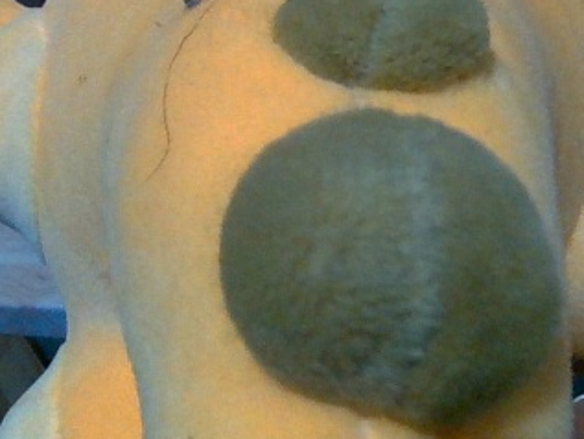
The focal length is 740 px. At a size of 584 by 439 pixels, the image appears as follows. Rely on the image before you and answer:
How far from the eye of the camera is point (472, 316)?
0.057 metres

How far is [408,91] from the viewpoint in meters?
0.064

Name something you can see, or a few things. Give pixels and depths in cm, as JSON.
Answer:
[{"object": "toy", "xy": [199, 135], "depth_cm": 6.6}]

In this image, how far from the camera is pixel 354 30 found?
6.4cm

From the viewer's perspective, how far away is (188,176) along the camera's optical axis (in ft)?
0.214

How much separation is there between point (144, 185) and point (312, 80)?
1.9 centimetres

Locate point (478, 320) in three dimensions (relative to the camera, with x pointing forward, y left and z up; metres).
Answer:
(0.058, -0.014, -0.008)

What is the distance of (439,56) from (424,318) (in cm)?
2.3

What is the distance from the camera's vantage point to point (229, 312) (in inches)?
2.41

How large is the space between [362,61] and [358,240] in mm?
17

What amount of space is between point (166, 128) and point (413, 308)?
0.029 metres

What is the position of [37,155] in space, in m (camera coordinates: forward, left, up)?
(0.116, 0.041, 0.010)

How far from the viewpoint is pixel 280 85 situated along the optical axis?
0.212 feet

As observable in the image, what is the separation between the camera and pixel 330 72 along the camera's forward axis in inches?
2.54

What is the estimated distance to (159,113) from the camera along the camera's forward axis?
0.070 metres
